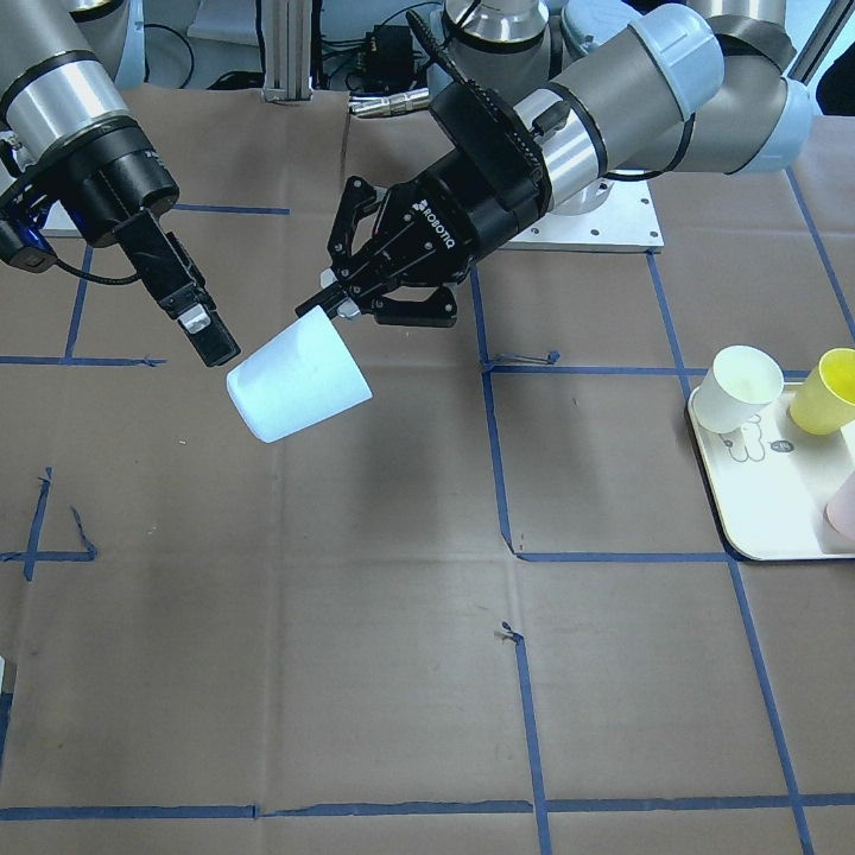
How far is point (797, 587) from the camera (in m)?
0.864
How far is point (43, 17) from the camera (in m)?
0.537
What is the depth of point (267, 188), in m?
1.102
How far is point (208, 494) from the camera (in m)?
0.882
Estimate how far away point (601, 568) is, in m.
0.865
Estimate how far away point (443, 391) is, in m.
0.959
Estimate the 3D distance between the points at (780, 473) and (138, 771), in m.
0.746
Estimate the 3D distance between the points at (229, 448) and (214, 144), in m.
0.482
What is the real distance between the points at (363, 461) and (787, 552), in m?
0.458
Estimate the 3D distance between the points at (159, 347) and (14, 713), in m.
0.427
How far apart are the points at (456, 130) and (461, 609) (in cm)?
49.3
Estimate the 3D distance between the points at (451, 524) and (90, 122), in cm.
53.0
